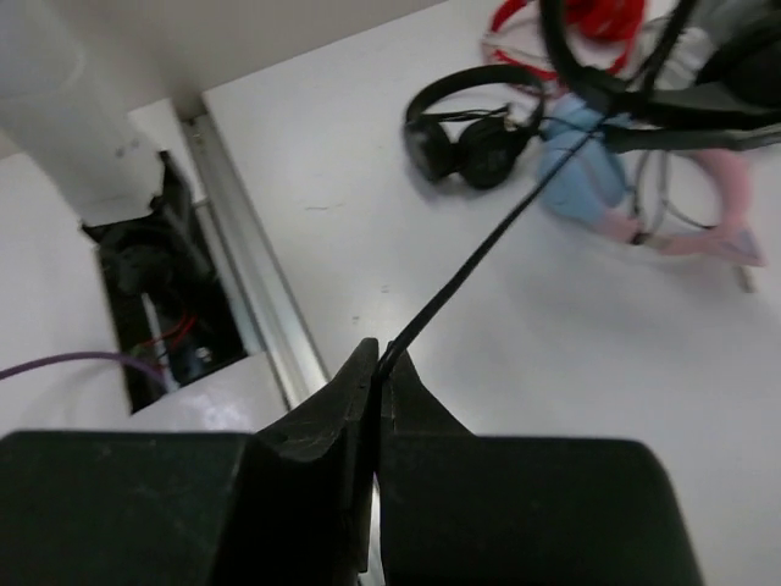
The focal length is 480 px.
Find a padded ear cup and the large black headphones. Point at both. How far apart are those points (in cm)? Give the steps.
Padded ear cup: at (489, 149), depth: about 47.7 cm
Large black headphones: at (725, 112), depth: about 24.5 cm
Gap across the image: about 9.3 cm
Depth gap = 47.7 - 24.5 = 23.2 cm
Distance = sqrt(gap across the image^2 + depth gap^2) = sqrt(9.3^2 + 23.2^2) = 25.0 cm
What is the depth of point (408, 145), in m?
0.501
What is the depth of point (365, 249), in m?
0.490
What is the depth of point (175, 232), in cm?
36.2
